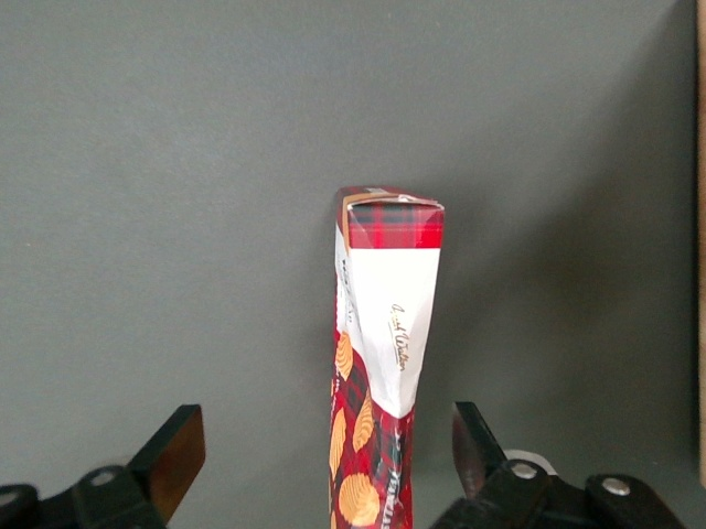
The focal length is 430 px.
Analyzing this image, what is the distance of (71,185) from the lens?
265 millimetres

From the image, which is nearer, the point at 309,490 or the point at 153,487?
the point at 153,487

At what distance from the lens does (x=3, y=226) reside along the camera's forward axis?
10.58 inches

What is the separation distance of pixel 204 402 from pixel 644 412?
0.325 meters

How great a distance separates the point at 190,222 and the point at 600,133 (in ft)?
0.881

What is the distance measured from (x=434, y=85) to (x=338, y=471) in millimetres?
242

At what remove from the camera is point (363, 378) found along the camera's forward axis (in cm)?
23.9

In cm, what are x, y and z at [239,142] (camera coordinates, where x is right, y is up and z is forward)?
(-7.2, 7.9, 26.3)

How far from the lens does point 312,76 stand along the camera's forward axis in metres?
0.256

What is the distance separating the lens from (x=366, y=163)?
27.0cm

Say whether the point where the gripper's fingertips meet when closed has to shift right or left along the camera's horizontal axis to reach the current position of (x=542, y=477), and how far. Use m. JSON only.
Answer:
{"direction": "right", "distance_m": 0.056}

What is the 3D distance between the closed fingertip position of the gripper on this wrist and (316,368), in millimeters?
139

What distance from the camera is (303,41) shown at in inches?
9.91

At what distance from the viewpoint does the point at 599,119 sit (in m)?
0.270

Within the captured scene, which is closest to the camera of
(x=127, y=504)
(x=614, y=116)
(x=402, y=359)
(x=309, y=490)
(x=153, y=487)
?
(x=127, y=504)

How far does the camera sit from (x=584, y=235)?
0.286 m

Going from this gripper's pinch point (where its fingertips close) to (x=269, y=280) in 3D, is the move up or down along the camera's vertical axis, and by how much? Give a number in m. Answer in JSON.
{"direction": "up", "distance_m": 0.046}

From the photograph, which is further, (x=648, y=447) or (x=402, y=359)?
(x=648, y=447)

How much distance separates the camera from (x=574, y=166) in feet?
0.904

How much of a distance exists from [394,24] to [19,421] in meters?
0.365

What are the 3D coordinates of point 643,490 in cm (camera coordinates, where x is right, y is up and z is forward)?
(6.3, -4.9, 9.4)

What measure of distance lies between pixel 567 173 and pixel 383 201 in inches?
6.37

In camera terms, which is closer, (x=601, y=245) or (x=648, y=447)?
(x=601, y=245)

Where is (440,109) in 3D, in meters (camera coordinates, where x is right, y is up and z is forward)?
(0.052, 0.100, 0.264)

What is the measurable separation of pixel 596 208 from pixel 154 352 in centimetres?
31.3

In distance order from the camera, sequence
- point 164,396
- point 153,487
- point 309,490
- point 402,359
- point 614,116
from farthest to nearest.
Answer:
point 309,490 > point 164,396 > point 614,116 > point 402,359 > point 153,487

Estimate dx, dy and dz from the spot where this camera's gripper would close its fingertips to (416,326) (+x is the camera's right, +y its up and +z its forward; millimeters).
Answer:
(38, 28, 18)
